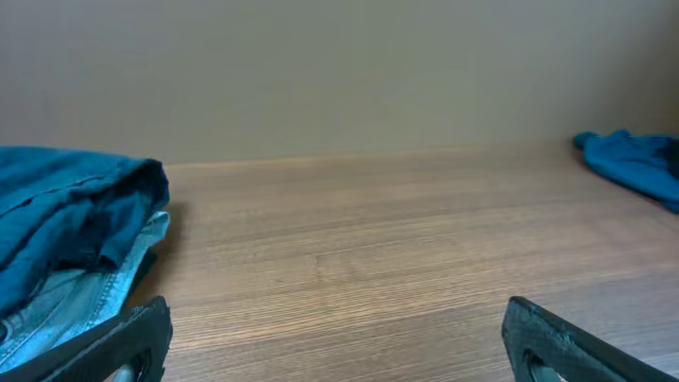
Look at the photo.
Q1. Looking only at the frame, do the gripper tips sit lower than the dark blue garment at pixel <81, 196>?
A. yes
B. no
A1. A

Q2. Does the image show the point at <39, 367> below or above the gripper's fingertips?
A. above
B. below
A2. B

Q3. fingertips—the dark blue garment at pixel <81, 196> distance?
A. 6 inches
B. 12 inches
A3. B

